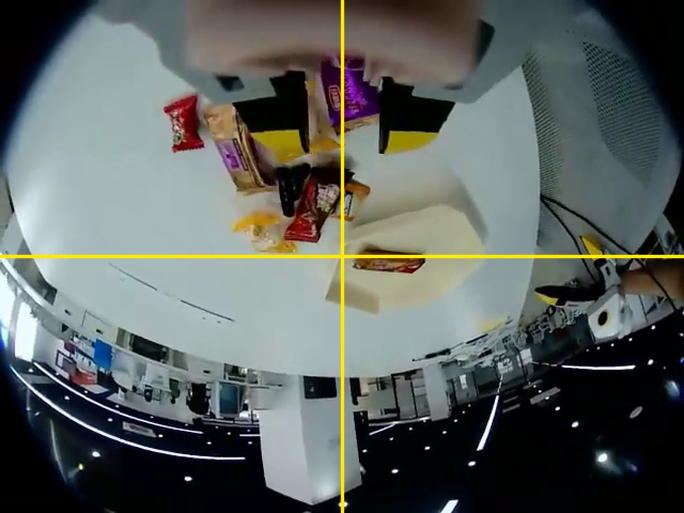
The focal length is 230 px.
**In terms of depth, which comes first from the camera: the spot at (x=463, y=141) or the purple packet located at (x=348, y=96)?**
The purple packet located at (x=348, y=96) is closer to the camera.

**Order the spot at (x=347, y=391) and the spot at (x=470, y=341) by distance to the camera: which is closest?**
The spot at (x=470, y=341).

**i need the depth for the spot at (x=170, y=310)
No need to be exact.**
Depth: 37 cm.

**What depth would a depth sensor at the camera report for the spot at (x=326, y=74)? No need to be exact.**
10 cm.

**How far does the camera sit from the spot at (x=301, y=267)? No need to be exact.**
That's 29 cm.

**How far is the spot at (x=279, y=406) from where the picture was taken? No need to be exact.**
About 247 cm.

